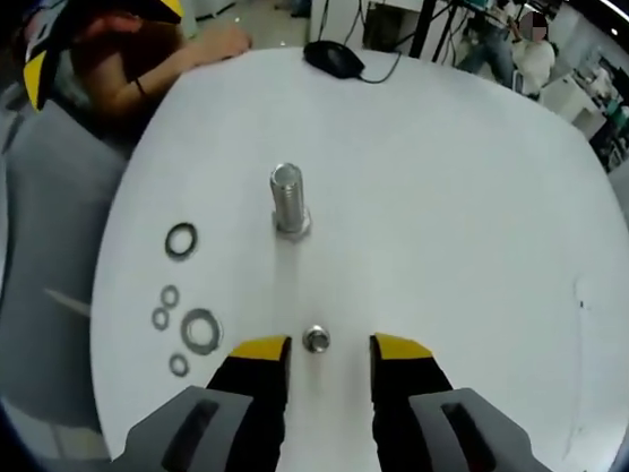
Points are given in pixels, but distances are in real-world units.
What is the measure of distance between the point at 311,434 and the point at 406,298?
12.9 centimetres

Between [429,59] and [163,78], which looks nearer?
[163,78]

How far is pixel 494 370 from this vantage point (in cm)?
14.4

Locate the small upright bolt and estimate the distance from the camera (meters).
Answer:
[315,341], 0.160 meters

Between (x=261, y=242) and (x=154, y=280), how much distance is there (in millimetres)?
106

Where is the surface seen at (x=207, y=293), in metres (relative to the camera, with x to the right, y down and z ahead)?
(-0.085, 0.046, 0.173)

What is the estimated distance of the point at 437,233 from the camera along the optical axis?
0.20 m

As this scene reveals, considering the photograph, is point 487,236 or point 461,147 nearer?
point 487,236

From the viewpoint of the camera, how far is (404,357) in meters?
0.08

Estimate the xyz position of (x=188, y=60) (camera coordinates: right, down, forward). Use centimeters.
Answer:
(-23.4, -31.7, 30.4)

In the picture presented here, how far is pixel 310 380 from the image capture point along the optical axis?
15.0 centimetres

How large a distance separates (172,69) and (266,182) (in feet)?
1.13

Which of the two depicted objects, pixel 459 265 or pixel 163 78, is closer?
pixel 459 265

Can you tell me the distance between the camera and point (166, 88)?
31.6 centimetres

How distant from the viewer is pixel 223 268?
0.597ft

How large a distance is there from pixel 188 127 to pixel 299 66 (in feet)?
0.64

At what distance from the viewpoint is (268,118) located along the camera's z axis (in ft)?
0.82

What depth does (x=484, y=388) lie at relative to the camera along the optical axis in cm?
13.8
